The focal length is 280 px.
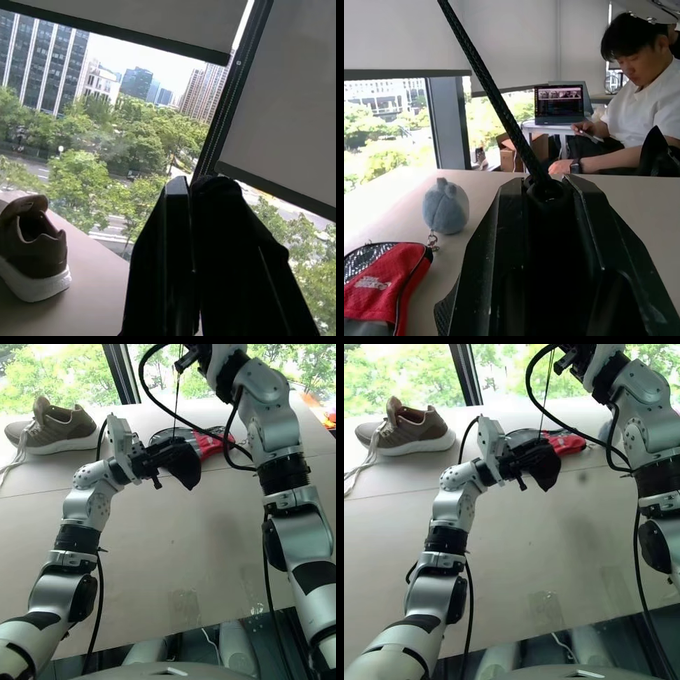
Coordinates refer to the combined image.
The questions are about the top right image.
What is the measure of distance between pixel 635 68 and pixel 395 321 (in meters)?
0.941

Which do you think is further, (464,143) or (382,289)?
(464,143)

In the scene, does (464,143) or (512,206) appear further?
(464,143)

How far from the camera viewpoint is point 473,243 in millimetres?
65

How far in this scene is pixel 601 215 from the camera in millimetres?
67

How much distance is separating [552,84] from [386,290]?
1087 millimetres

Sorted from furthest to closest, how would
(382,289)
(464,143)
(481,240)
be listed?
(464,143)
(382,289)
(481,240)

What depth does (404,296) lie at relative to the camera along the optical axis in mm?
272

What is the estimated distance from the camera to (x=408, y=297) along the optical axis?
279mm

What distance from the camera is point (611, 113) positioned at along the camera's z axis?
103.6 cm

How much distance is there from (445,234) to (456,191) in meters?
0.071

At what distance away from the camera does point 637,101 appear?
3.066ft

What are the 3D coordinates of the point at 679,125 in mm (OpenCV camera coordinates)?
(512, -130, 828)

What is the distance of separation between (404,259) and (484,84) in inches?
11.21

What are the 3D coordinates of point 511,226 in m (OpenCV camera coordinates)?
(0.000, 0.014, 0.064)

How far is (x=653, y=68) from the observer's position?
0.878 metres

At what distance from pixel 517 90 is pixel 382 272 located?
3.346 ft

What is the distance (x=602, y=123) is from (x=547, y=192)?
3.359 ft

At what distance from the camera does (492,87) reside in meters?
0.085

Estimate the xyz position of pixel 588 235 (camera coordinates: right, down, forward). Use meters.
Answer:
(0.018, 0.015, 0.062)

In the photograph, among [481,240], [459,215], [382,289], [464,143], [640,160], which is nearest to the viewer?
[481,240]

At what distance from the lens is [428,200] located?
0.378 metres

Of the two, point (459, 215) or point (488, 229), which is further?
point (459, 215)
